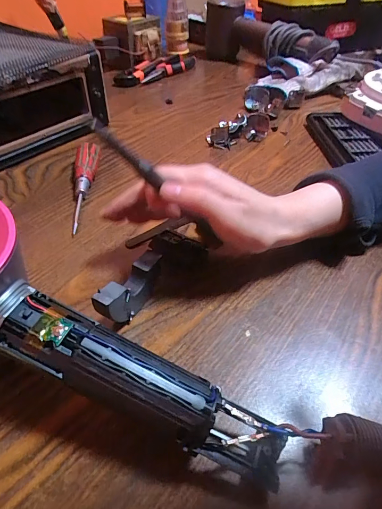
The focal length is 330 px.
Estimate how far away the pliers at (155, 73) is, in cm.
63.3
